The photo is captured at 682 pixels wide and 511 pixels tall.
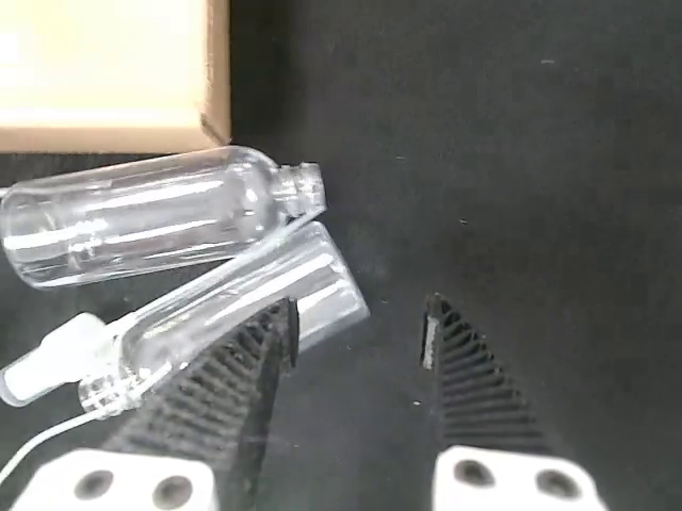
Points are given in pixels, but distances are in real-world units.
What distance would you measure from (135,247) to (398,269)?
103mm

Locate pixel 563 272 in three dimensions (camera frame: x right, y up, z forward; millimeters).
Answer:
(97, -10, 206)

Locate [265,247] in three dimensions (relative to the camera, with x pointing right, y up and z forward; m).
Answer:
(-0.027, 0.001, 0.190)

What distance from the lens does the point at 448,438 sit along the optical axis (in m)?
0.085

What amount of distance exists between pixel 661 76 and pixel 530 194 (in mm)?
74

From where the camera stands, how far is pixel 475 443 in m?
0.084

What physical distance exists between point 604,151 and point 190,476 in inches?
7.95

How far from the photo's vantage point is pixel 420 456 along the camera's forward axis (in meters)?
0.209

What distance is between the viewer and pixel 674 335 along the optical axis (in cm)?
20.8

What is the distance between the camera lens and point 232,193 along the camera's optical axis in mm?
170

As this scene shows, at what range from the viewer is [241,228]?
0.174 meters

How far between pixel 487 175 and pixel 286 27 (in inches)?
4.05

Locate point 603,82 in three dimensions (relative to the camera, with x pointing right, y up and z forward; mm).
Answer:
(112, 70, 202)

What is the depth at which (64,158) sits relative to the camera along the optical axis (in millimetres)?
197

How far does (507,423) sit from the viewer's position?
88 millimetres

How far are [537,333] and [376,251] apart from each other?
7.8 centimetres

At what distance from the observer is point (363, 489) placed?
0.685ft
